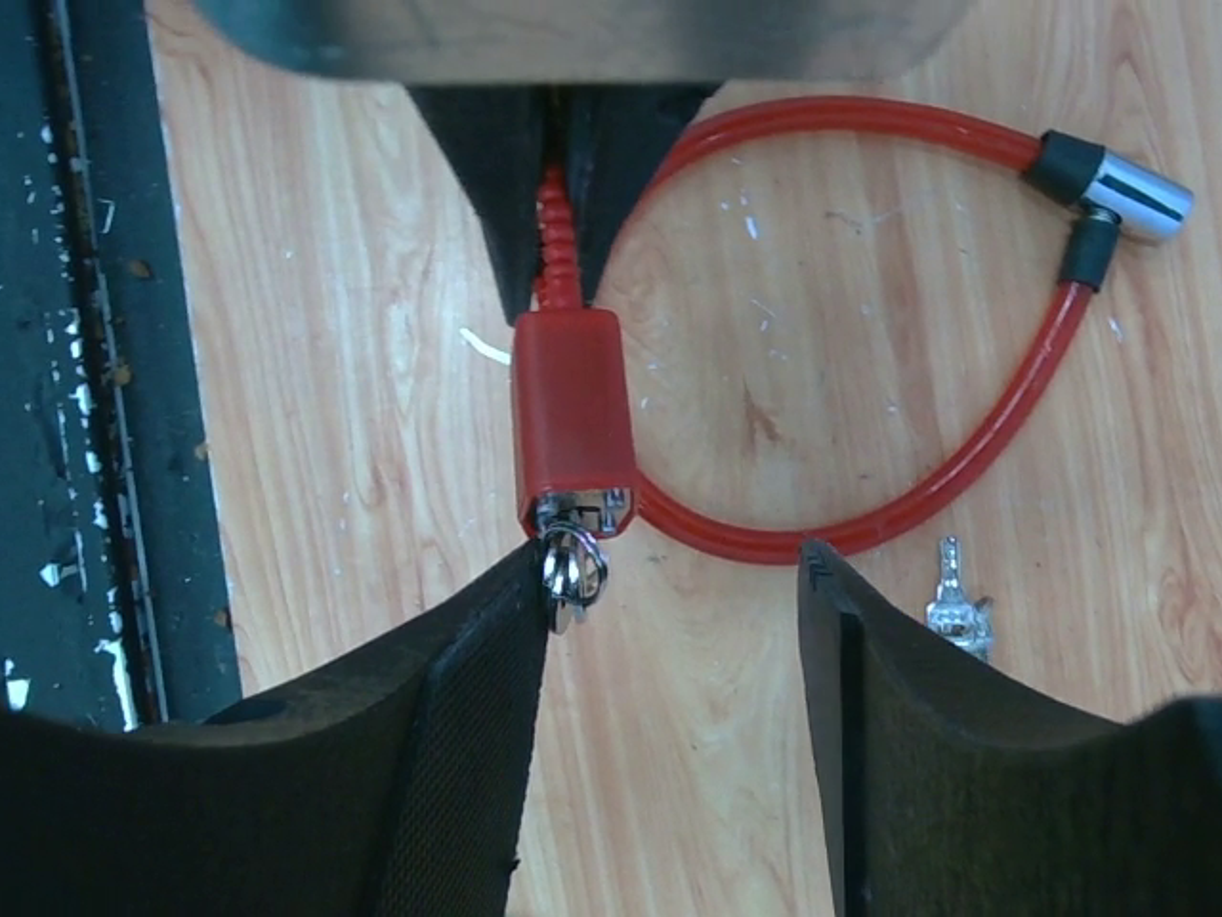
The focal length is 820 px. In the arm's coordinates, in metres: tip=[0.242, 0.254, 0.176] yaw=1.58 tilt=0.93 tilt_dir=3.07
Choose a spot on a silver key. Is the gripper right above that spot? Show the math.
Silver key: pixel (957, 616)
Going straight down, the gripper lands at: (649, 531)
Error right in the picture ≈ 0.119 m
Error up in the picture ≈ -0.033 m
Picture right, in the arm's axes = (cos(yaw), sin(yaw)) = (cos(1.58), sin(1.58)) = (-0.009, 1.000)
Picture up, in the arm's axes = (-sin(yaw), cos(yaw)) = (-1.000, -0.009)
Move = error right * picture right + error up * picture up = 0.119 * (-0.009, 1.000) + (-0.033) * (-1.000, -0.009) = (0.032, 0.119) m
New position = tip + move = (0.242, 0.254) + (0.032, 0.119) = (0.274, 0.373) m
Distance to move = sqrt(0.032^2 + 0.119^2) = 0.123 m
Lined up (within 0.02 m)? 0.123 >= 0.02, so no
